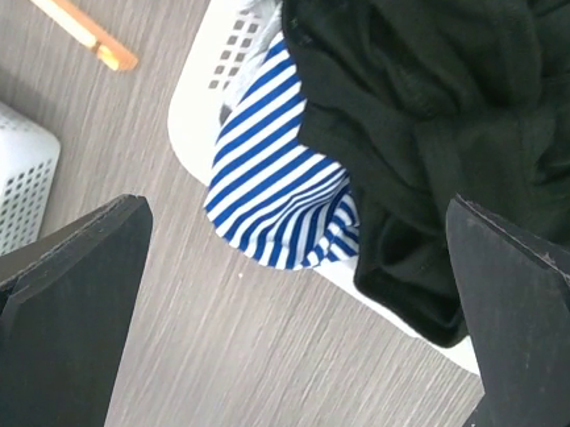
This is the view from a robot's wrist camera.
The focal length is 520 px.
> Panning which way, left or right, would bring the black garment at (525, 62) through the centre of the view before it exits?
Right.
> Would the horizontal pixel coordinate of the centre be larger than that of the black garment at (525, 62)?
No.
